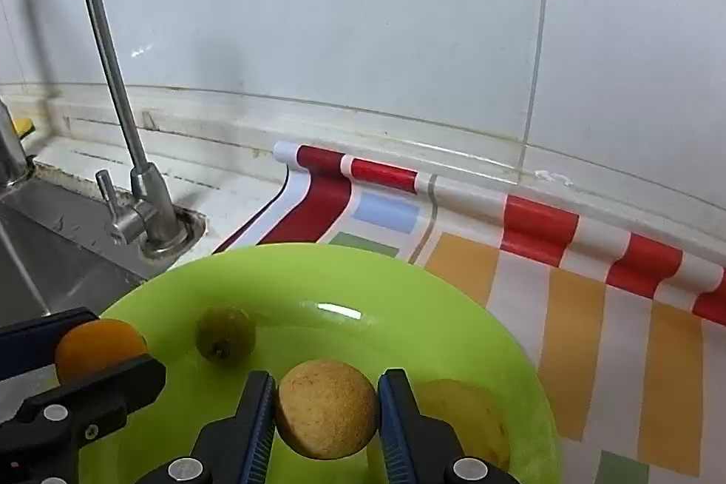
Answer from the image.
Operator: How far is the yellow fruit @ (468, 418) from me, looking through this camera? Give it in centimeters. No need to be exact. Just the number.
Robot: 13
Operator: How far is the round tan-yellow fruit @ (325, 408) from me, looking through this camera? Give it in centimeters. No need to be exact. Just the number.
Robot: 11
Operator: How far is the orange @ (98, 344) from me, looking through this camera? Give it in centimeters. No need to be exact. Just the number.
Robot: 14
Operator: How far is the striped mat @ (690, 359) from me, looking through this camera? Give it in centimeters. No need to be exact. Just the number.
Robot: 19
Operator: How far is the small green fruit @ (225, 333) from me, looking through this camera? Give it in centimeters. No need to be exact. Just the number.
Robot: 19
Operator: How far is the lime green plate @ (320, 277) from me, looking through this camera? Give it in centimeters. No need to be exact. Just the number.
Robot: 23
